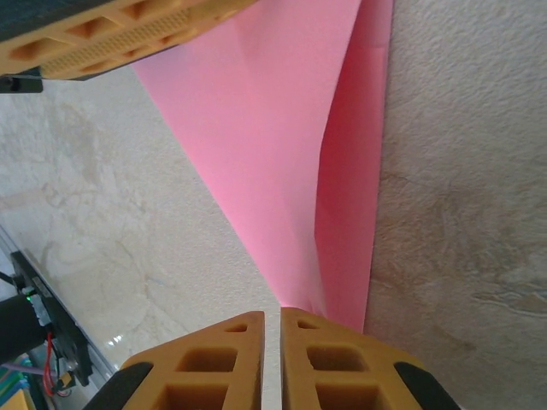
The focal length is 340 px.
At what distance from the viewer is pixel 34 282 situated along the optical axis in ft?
1.275

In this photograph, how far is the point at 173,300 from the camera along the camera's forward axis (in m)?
0.170

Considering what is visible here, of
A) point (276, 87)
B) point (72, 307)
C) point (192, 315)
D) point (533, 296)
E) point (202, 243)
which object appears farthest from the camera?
point (72, 307)

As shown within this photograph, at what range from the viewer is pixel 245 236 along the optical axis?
11.8 cm

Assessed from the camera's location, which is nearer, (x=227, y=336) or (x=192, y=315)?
(x=227, y=336)

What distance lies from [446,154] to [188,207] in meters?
0.099

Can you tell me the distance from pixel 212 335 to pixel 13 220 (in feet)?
1.466

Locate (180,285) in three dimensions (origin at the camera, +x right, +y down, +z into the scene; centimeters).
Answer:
(-4.3, 4.0, 16.0)

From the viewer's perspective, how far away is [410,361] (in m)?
0.064

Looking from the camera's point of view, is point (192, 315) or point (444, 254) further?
point (192, 315)

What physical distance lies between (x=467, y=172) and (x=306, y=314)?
0.163 ft

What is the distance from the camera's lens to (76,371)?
0.352m

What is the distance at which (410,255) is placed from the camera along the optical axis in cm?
7.9

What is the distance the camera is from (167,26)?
80mm

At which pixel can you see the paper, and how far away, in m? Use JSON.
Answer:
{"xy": [281, 127], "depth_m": 0.092}

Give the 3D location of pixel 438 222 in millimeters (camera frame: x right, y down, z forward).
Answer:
(36, 4, 73)

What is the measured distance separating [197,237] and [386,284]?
0.080 meters

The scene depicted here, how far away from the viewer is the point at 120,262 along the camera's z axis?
204 mm
